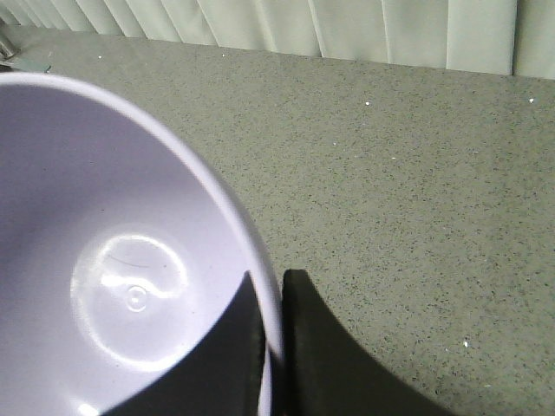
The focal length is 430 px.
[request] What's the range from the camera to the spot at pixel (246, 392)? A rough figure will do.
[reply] Approx. 64 millimeters.
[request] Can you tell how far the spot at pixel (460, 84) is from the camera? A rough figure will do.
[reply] Approx. 650 millimeters.
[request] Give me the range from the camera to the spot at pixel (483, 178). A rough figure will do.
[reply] Approx. 532 millimeters.
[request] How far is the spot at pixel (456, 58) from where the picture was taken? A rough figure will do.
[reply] Approx. 660 millimeters.
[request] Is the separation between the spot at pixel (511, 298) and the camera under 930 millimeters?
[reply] Yes.
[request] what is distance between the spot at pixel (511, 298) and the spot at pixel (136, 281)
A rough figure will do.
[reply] Approx. 396 millimeters.
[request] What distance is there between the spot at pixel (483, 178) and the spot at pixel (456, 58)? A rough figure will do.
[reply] Approx. 227 millimeters.
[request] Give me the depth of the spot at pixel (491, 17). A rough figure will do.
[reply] Approx. 577 millimeters.
